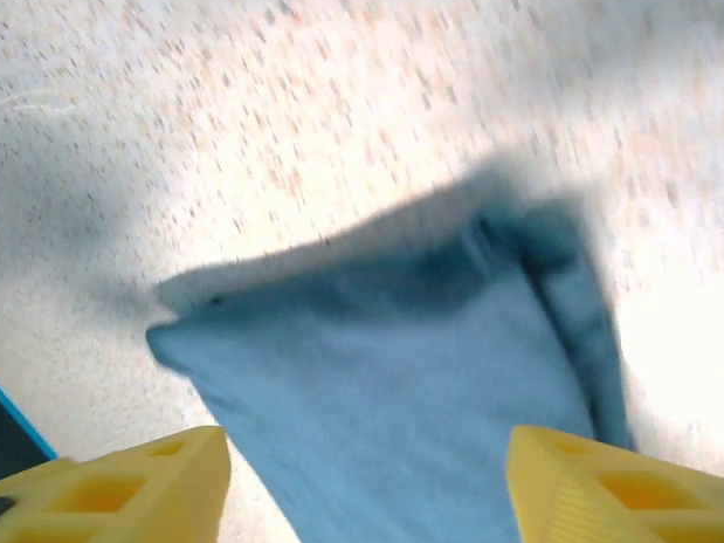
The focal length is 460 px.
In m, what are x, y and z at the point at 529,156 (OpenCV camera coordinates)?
(0.051, -0.035, 0.138)

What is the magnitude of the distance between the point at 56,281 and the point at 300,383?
23.2 cm

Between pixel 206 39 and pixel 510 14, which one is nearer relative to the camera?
pixel 510 14

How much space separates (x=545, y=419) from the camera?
0.579 feet

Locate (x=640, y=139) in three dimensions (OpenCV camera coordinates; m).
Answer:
(0.075, -0.035, 0.123)

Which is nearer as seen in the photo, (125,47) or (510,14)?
(510,14)

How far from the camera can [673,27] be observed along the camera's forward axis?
4.30 inches

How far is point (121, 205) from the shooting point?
0.815 ft

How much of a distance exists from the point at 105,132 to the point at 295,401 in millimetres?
162

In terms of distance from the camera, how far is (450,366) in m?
0.173

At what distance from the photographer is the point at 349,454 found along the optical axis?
22.3 centimetres

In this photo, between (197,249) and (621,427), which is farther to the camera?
(197,249)

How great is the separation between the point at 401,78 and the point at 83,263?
0.841ft

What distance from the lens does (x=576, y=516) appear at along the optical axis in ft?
0.214

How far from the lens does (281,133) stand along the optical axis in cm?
17.7

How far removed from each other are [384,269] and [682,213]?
0.098m

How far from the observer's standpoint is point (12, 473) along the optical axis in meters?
0.606
